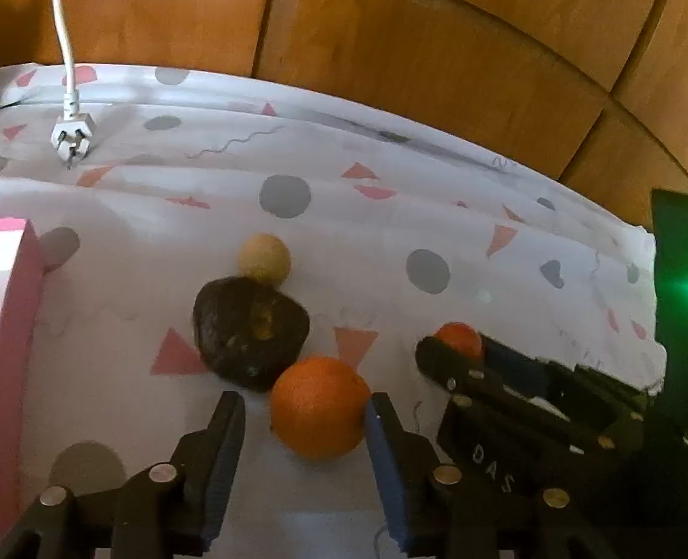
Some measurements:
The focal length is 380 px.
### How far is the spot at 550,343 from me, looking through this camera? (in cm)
24.0 cm

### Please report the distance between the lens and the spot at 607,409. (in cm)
12.9 cm

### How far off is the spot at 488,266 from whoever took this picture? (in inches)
10.5 in

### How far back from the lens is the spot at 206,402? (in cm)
13.4 cm

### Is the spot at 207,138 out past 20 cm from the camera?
Yes

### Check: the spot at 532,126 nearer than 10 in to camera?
No

